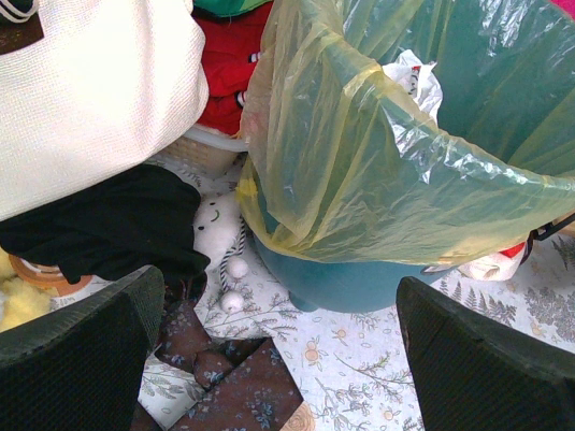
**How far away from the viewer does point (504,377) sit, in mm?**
78 millimetres

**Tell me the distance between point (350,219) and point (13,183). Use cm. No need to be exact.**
25 centimetres

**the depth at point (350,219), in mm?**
267 millimetres

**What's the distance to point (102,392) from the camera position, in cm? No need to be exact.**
10 centimetres

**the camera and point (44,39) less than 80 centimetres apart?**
Yes

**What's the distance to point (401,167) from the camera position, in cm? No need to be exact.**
21 centimetres

